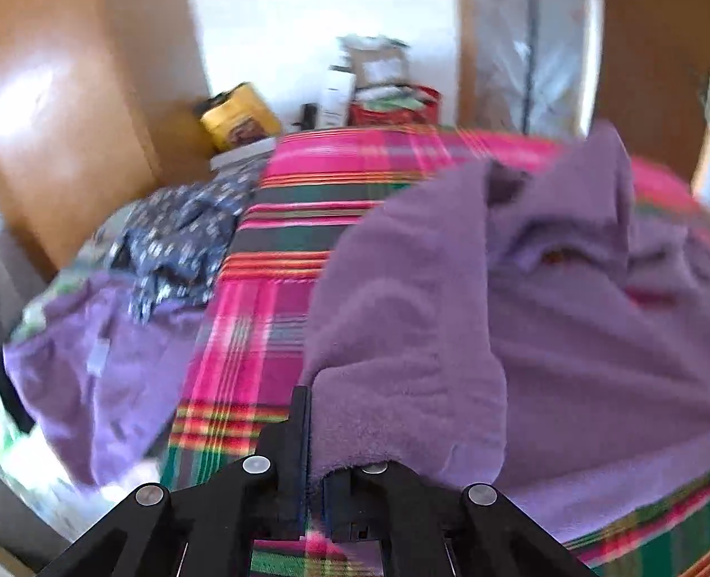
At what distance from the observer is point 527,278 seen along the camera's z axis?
0.614 ft

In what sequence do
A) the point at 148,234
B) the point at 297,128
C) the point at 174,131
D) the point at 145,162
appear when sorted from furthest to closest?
1. the point at 297,128
2. the point at 174,131
3. the point at 145,162
4. the point at 148,234

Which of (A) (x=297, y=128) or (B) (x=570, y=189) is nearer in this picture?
(B) (x=570, y=189)

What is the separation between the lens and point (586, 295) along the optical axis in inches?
7.04

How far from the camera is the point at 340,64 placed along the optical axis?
102.4 centimetres

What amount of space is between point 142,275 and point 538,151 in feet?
1.692

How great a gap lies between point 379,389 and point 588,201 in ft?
0.513

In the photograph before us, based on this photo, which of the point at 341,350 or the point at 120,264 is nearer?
the point at 341,350

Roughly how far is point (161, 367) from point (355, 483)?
291 millimetres

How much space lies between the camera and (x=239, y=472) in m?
0.070

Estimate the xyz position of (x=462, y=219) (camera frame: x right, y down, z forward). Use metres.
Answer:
(0.058, -0.037, 0.178)

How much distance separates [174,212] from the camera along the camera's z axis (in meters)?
0.320

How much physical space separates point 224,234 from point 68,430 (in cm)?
25.8

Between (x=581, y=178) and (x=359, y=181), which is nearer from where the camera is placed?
(x=581, y=178)

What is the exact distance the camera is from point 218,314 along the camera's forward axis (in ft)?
0.756

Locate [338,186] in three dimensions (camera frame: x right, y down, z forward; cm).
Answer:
(-1.5, -10.4, 34.5)

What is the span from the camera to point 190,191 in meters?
0.390

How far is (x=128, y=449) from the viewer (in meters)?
0.242

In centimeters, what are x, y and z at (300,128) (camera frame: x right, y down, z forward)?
(-20.1, -62.6, 124.4)

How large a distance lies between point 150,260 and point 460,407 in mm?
290

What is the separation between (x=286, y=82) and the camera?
1.134 metres

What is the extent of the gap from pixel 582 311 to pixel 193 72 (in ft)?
4.267

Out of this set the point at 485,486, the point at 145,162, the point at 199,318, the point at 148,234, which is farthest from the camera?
the point at 145,162
